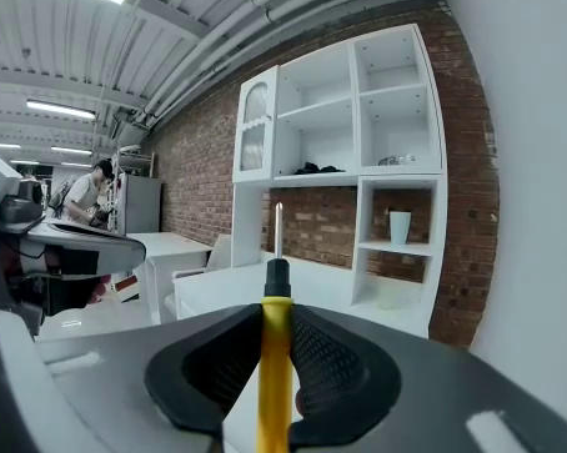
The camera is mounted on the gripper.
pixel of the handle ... (272, 365)
